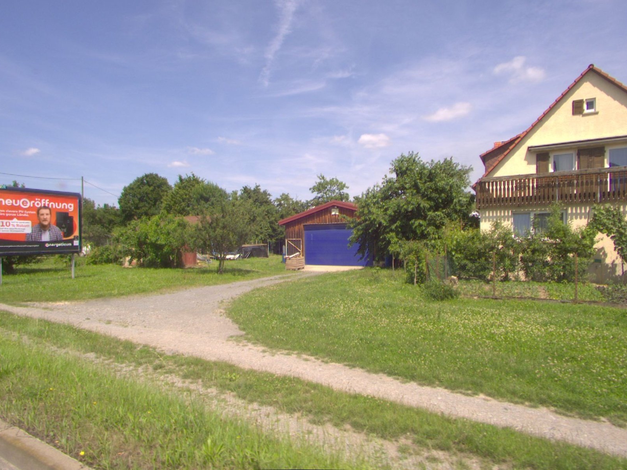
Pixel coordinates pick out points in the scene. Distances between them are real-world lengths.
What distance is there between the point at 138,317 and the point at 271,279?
36.0ft

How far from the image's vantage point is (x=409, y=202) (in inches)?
860

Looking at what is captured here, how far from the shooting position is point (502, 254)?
16150 millimetres

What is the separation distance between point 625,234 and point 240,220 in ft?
56.4

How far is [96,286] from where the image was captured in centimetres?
1518

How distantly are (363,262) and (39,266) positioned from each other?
22769 mm

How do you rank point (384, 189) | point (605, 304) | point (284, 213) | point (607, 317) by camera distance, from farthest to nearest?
point (284, 213) → point (384, 189) → point (605, 304) → point (607, 317)

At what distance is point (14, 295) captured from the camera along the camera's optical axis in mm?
12955

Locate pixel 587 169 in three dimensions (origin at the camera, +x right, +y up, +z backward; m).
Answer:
(12.44, 2.87, -18.04)

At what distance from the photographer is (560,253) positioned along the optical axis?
51.0 ft

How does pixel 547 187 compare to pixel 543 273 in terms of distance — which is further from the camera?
pixel 547 187

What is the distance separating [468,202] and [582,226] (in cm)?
589

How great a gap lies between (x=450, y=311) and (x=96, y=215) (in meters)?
56.0

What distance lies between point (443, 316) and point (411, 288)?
16.8ft

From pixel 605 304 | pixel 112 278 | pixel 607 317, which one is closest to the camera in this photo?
pixel 607 317

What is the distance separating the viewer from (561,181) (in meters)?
16.6

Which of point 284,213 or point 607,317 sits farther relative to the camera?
point 284,213

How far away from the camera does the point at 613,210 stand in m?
15.7

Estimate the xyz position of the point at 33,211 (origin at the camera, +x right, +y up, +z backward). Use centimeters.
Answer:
(-1251, 102, -1676)

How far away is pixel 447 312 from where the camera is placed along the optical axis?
31.1 ft

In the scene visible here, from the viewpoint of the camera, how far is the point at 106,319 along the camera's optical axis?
31.1 feet

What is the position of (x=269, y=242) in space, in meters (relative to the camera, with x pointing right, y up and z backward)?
(-5.72, -0.98, -50.04)

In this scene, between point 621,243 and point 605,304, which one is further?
point 621,243
